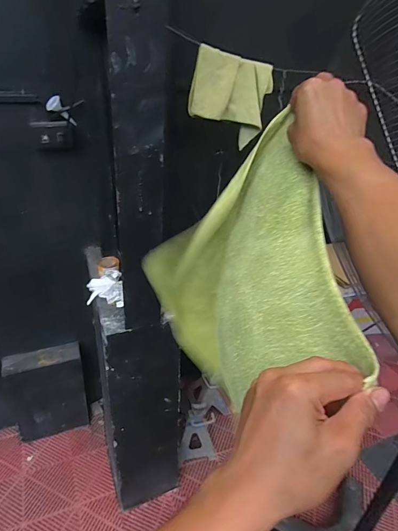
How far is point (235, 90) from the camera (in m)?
0.973
